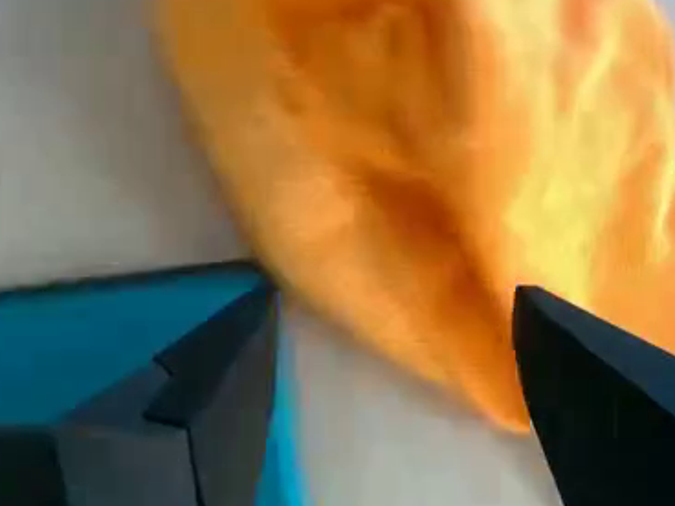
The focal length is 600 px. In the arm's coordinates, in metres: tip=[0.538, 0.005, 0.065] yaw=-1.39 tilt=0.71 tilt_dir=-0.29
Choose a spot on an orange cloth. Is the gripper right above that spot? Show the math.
Orange cloth: at (424, 66)
Spot straight below the gripper: (304, 333)
Offset right in the picture ≈ 0.021 m
Offset up in the picture ≈ 0.070 m
Picture right, in the arm's axes = (cos(yaw), sin(yaw)) = (cos(-1.39), sin(-1.39)) = (0.180, -0.984)
Picture up, in the arm's axes = (-sin(yaw), cos(yaw)) = (0.984, 0.180)
Move = offset right × picture right + offset up × picture up = 0.021 × (0.180, -0.984) + 0.070 × (0.984, 0.180) = (0.073, -0.008) m
New position = tip + move = (0.538, 0.005) + (0.073, -0.008) = (0.611, -0.003) m
Distance to move = √(0.073² + (-0.008)²) = 0.073 m
Lined up (within 0.02 m)? 0.073 ≥ 0.02, so no
